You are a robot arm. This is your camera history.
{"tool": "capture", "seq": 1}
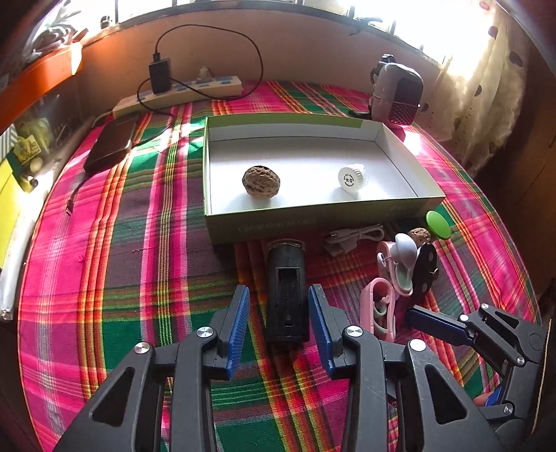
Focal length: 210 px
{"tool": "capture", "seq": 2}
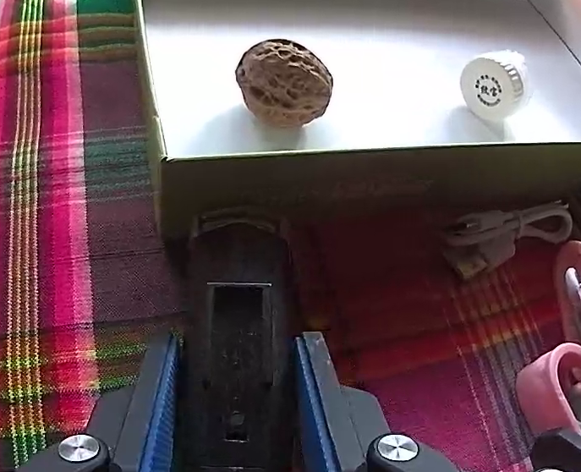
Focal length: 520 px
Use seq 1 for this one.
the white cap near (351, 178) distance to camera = 19.1 centimetres.
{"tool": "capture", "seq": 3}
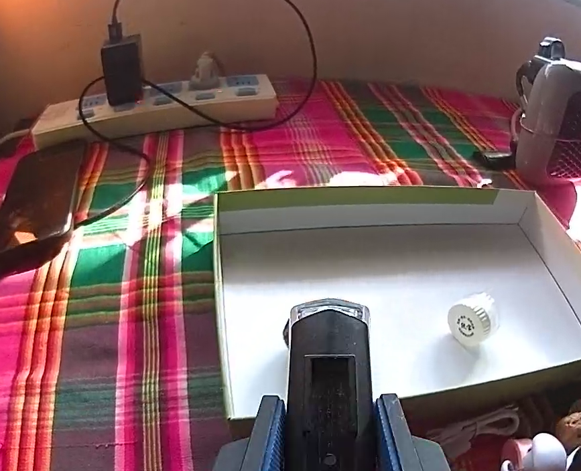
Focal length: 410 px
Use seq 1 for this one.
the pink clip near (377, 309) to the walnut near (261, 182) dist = 13.0 centimetres.
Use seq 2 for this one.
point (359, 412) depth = 9.4 centimetres.
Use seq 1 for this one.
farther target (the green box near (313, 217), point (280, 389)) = The green box near (313, 217).
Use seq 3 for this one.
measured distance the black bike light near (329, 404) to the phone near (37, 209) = 27.8 centimetres.
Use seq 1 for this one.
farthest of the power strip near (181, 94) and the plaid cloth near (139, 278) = The power strip.
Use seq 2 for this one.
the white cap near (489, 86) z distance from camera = 19.0 centimetres.
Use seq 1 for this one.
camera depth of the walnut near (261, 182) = 16.6 centimetres.
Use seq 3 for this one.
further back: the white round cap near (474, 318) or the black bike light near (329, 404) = The white round cap.
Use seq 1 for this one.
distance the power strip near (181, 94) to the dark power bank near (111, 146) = 16.9 centimetres.
